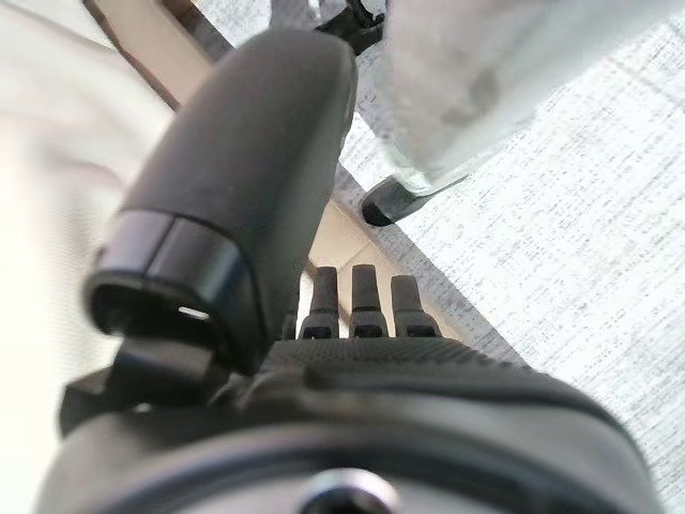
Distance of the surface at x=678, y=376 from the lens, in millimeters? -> It's 534 millimeters away.
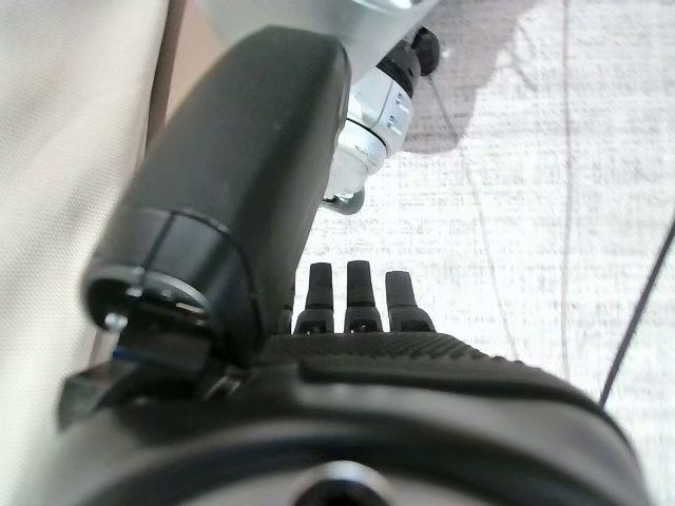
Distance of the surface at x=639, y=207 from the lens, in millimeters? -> It's 549 millimeters away.
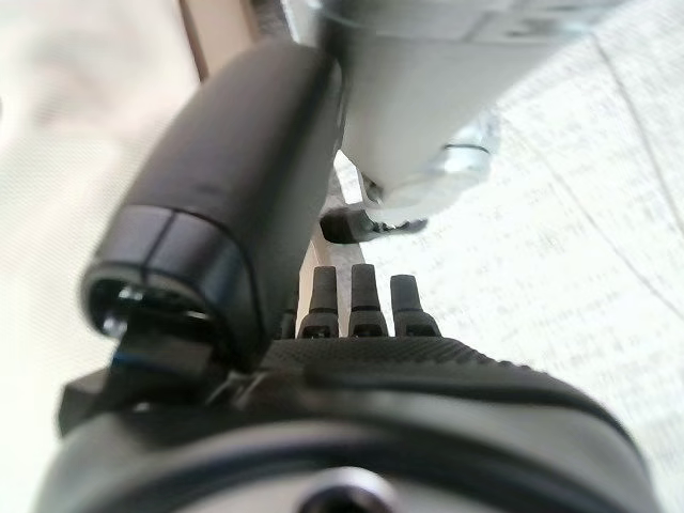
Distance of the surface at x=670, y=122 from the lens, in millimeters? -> It's 523 millimeters away.
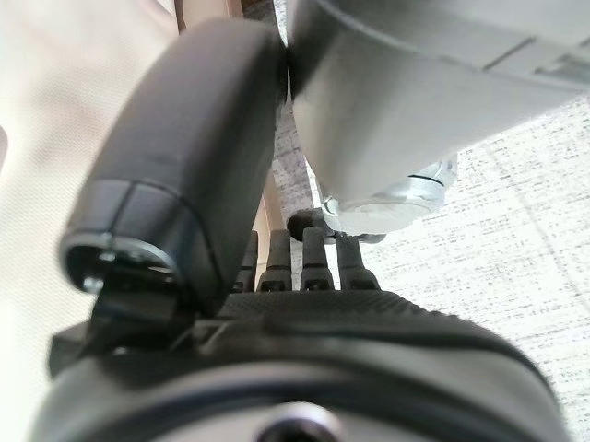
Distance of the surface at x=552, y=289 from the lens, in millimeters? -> It's 492 millimeters away.
